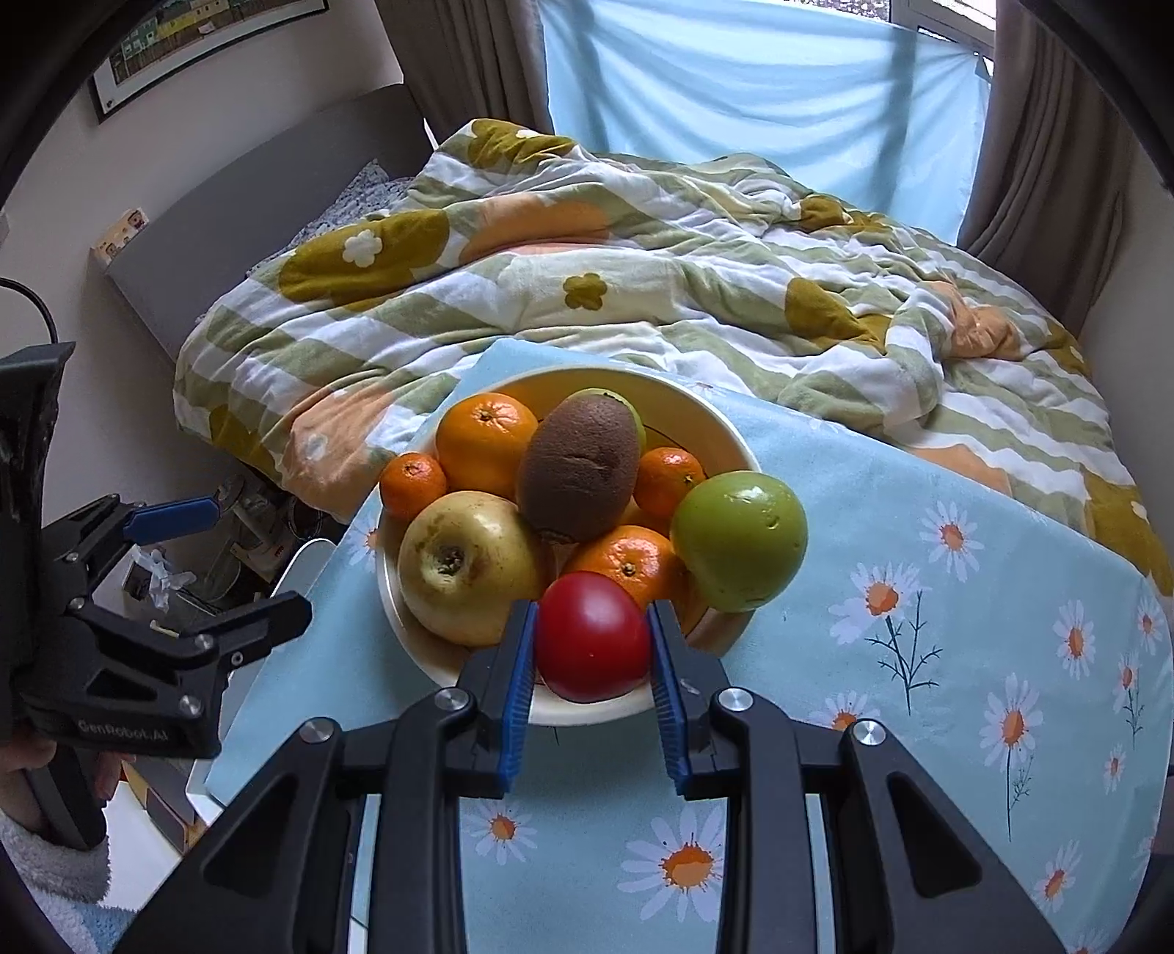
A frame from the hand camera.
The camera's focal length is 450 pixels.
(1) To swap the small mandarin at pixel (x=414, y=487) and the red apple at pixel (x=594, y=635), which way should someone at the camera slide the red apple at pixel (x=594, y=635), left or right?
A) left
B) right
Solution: A) left
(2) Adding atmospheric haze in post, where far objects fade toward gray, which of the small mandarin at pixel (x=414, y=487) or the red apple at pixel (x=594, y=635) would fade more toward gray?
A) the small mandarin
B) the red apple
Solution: A) the small mandarin
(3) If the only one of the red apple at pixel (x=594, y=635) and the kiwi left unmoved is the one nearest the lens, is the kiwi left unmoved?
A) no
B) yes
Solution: A) no
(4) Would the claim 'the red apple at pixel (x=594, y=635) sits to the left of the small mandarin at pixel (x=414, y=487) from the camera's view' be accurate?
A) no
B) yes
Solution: A) no
